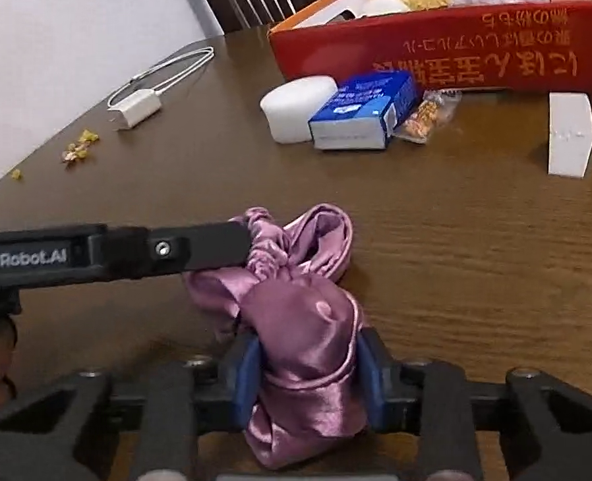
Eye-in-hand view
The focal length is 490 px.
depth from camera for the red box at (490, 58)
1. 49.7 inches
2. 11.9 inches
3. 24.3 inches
2
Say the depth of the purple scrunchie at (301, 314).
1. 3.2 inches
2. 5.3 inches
2
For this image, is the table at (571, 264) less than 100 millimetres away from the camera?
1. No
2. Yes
1
